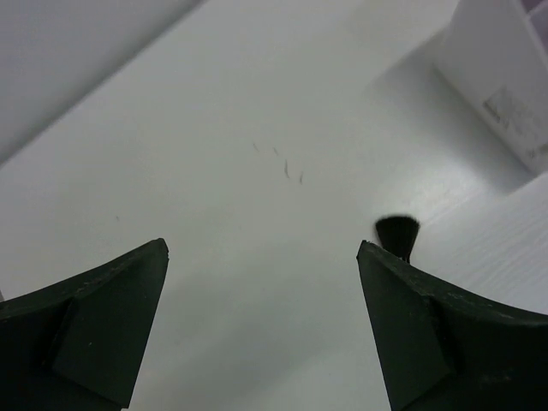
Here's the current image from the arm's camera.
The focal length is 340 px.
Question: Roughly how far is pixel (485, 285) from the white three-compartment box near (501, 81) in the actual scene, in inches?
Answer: That's roughly 6.6 in.

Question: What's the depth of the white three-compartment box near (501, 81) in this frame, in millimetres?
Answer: I'd say 249 mm.

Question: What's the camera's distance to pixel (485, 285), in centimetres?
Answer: Estimated at 28.8 cm.

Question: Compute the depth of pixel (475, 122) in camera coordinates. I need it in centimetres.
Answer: That's 30.4 cm.

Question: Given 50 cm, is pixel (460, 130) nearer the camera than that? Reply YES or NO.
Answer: YES

